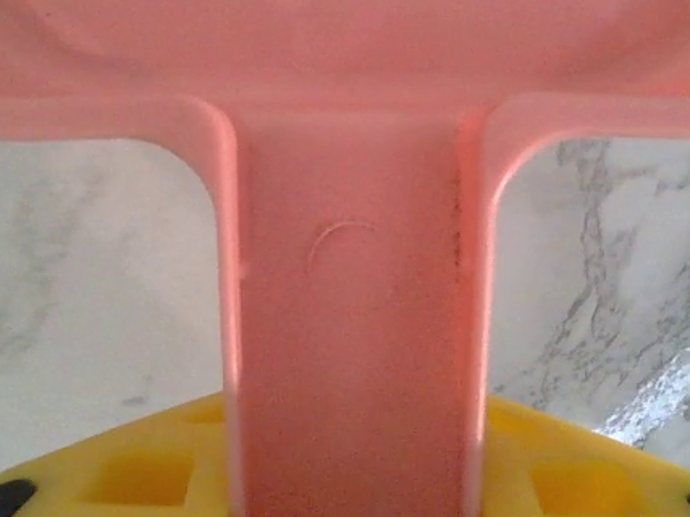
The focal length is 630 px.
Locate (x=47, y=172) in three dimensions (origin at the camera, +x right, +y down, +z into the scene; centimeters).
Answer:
(-8.3, -2.4, 17.6)

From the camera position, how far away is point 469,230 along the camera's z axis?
0.197 feet

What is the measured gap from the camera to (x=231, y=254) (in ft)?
0.20

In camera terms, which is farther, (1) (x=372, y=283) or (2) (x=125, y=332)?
(2) (x=125, y=332)

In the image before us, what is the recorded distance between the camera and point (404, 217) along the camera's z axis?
0.06m

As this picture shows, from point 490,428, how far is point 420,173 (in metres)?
0.04

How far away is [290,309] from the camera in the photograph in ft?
0.21

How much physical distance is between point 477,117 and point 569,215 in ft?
0.37

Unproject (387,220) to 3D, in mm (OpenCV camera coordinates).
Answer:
(4, -4, 63)

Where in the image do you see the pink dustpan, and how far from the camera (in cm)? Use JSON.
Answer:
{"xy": [351, 309], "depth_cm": 6.5}

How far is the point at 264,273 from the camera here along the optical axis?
64 millimetres

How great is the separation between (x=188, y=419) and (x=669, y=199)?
5.22 inches

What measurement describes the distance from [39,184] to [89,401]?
0.204ft

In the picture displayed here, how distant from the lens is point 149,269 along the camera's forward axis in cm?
17.5

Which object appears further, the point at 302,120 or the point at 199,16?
the point at 199,16

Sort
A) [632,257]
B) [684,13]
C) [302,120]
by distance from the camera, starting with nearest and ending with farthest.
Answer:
[302,120], [684,13], [632,257]

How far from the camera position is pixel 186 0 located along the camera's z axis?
3.47 inches

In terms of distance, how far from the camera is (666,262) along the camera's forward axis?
16.1 cm
